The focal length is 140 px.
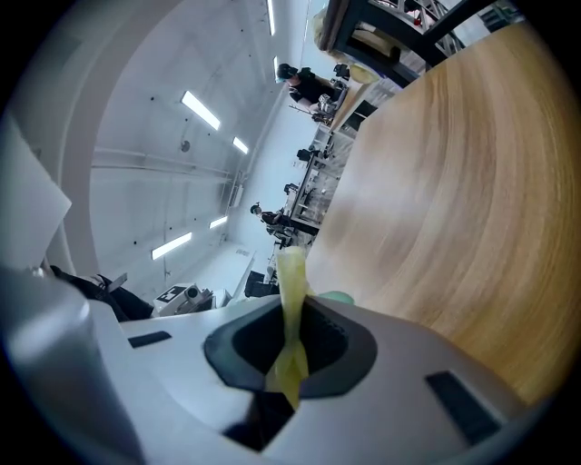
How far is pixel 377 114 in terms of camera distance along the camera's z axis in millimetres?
319

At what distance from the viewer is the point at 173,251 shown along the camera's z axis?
329.5 centimetres

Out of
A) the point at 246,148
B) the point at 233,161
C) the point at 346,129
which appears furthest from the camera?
the point at 233,161

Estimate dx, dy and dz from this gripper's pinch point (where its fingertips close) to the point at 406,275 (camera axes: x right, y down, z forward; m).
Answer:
(0.147, 0.005, 0.036)

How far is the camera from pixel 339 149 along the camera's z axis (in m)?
3.484

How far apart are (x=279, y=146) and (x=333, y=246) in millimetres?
5394

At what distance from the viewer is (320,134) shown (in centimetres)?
455.4

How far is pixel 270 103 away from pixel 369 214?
6127mm

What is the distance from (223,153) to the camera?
156.28 inches

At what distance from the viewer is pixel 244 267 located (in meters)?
4.868

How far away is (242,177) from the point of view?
194.83 inches

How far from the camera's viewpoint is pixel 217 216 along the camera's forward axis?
16.911 feet

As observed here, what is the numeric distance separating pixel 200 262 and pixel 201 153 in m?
3.784

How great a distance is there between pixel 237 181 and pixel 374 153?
18.308 ft

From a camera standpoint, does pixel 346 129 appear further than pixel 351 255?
Yes

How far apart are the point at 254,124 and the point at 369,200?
5.825 m

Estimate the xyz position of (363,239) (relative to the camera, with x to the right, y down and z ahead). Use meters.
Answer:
(0.135, 0.018, 0.259)

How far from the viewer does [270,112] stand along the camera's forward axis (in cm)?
419.3

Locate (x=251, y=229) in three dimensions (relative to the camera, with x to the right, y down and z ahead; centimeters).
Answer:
(-183.8, -3.8, 545.0)

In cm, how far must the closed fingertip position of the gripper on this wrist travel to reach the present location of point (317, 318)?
3.5

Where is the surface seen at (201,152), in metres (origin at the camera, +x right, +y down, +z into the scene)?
(-2.599, -2.140, 3.023)

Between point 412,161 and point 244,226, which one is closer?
point 412,161

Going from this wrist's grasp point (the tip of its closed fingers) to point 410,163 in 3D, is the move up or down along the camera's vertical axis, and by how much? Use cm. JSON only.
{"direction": "up", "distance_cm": 16.4}

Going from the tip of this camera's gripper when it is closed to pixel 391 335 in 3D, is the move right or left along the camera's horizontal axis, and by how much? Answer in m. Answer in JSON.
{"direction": "right", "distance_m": 0.054}

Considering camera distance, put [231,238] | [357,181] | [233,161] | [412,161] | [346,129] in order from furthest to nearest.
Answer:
1. [231,238]
2. [233,161]
3. [346,129]
4. [357,181]
5. [412,161]

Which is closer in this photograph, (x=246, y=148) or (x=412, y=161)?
(x=412, y=161)

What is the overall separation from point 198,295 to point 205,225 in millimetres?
5465
